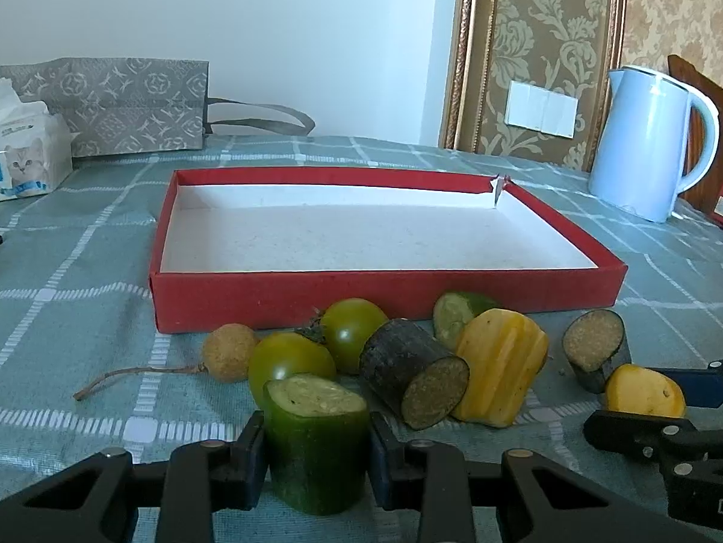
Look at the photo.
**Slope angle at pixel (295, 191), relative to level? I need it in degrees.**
about 67 degrees

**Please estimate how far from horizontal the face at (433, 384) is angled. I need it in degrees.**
about 79 degrees

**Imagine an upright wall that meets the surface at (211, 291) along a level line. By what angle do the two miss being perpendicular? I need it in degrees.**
about 87 degrees

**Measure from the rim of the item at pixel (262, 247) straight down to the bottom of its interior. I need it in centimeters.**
about 3.2 centimeters

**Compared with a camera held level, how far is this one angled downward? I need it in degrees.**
about 27 degrees

